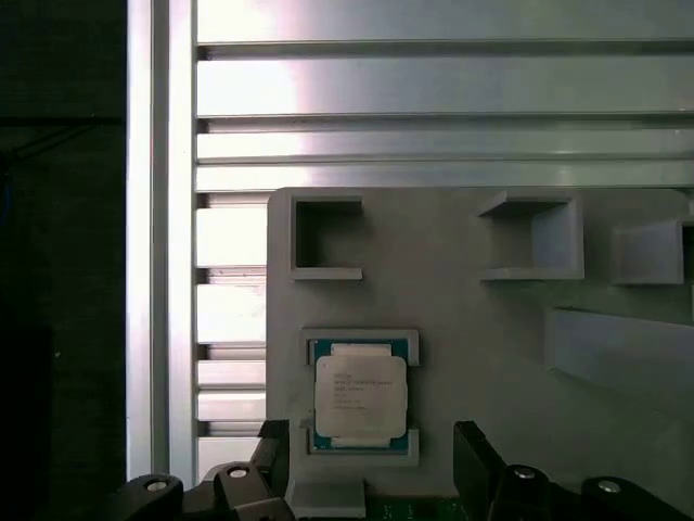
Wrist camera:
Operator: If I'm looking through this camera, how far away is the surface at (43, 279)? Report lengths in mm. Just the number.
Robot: 1068
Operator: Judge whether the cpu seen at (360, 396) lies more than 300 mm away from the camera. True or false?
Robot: false
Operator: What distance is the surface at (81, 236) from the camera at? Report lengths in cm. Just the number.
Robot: 107.4
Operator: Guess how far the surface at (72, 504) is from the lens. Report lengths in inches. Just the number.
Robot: 41.3
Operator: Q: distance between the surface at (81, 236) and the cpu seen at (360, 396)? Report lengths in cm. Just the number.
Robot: 110.8
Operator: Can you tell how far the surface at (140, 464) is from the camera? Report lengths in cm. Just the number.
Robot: 22.3
